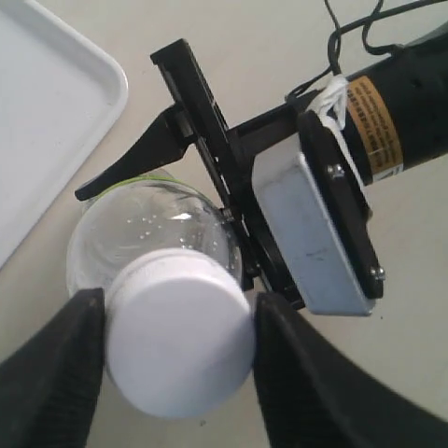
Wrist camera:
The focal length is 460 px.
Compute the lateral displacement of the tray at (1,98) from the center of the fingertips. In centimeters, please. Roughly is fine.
left 14 cm
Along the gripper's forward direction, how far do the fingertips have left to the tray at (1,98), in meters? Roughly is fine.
0.26 m
